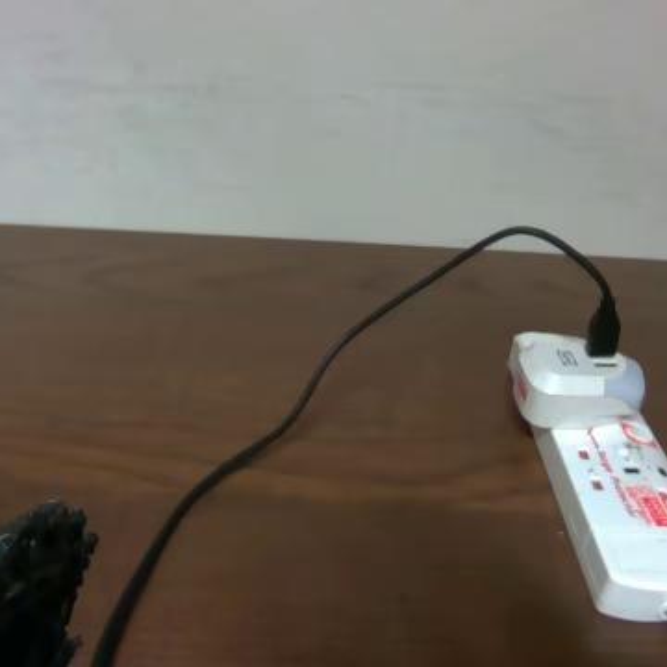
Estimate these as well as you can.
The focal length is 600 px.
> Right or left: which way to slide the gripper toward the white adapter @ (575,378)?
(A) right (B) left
A
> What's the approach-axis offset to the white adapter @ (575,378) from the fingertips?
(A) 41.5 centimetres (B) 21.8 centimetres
B
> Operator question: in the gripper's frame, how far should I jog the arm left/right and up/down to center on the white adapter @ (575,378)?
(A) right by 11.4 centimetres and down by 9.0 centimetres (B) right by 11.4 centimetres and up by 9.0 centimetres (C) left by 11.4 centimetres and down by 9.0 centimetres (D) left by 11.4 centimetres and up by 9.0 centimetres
A
